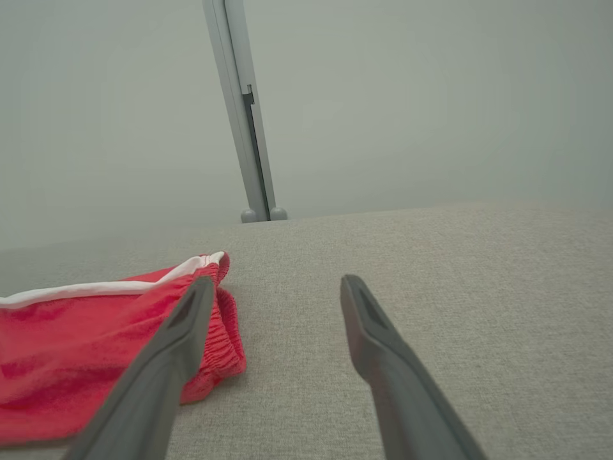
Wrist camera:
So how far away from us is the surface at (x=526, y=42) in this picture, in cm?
Roughly 59 cm
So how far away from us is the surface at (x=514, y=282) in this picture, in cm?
Roughly 27 cm
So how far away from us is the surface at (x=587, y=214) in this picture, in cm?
Roughly 38 cm
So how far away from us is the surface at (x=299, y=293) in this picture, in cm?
Roughly 27 cm
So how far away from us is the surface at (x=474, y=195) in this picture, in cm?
Roughly 74 cm
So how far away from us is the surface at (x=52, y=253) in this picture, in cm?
Roughly 41 cm
